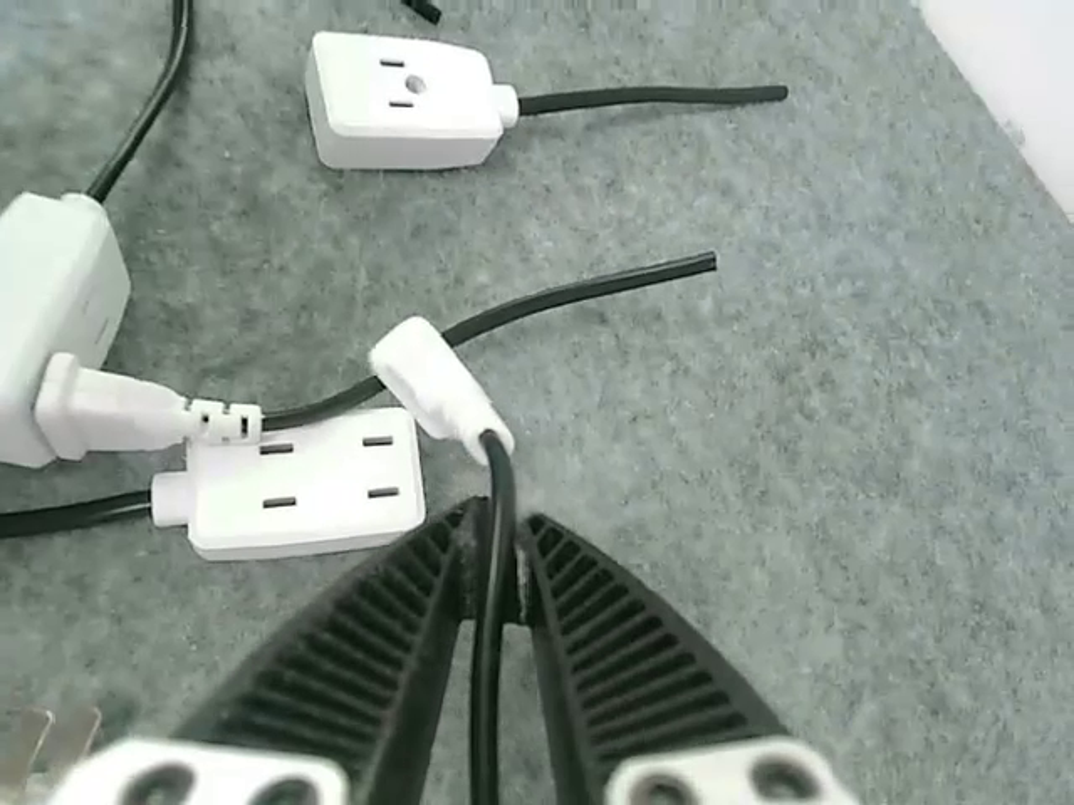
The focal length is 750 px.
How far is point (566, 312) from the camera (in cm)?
22.7
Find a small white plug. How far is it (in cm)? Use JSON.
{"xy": [411, 359], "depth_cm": 14.3}
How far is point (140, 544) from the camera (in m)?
0.166
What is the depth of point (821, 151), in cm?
29.5
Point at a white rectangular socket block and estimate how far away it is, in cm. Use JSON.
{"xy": [326, 487], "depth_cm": 16.6}
